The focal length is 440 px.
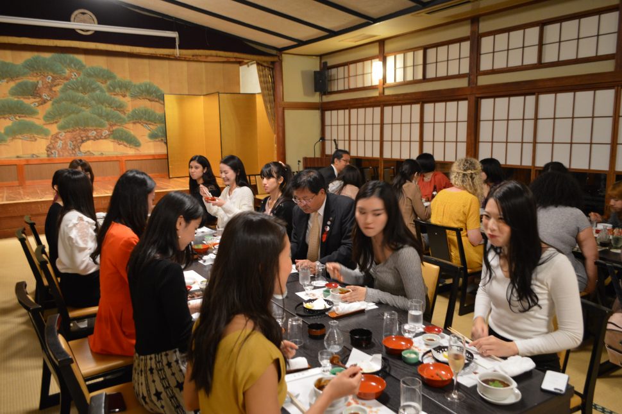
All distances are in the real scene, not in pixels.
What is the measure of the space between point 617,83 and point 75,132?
9342mm

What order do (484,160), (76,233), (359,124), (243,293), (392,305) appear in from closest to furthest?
(243,293)
(392,305)
(76,233)
(484,160)
(359,124)

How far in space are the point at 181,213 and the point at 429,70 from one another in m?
5.61

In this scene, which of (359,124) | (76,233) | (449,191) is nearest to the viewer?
(76,233)

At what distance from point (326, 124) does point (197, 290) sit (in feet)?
22.6

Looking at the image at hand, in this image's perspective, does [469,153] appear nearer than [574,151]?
No

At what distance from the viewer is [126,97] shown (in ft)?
31.4

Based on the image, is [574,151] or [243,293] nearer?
[243,293]

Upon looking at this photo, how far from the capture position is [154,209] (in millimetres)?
1904

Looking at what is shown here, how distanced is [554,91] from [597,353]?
4.11m

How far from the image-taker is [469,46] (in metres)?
5.93

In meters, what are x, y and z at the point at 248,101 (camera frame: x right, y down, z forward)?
(-1.31, -2.20, 9.23)

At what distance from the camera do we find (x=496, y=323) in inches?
80.2

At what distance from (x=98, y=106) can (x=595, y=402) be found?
9718 millimetres

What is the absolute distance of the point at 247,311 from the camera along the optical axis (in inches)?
47.0

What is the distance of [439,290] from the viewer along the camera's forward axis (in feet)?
14.6

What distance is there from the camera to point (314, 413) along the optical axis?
1.20m

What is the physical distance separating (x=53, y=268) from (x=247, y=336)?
3.04 meters

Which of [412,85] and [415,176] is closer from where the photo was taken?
[415,176]

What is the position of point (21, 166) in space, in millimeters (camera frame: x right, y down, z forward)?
(-5769, -805, 8805)

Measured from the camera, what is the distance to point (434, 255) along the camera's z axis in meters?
4.10

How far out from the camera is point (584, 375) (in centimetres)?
290

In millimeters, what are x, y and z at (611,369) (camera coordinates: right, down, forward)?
(2021, 1091, 2973)
